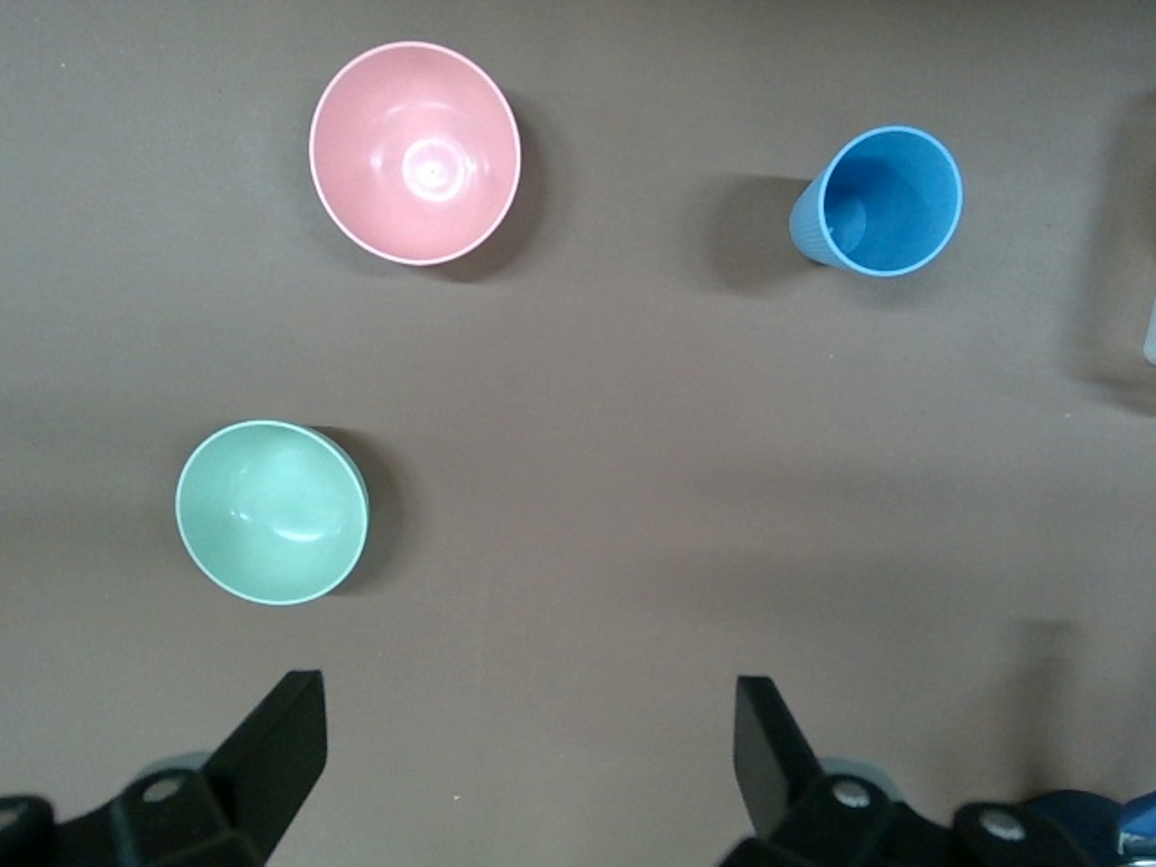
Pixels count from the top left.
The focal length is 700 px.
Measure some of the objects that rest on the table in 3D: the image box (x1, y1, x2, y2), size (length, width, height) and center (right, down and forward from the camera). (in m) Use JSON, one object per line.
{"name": "blue cup", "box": [789, 126, 963, 276], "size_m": [0.085, 0.078, 0.103], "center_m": [0.177, -0.143, 0.444]}
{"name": "pink bowl", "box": [309, 42, 520, 266], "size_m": [0.133, 0.130, 0.048], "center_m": [-0.105, -0.183, 0.472]}
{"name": "mint green bowl", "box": [175, 421, 368, 605], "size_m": [0.134, 0.120, 0.046], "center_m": [-0.223, 0.057, 0.519]}

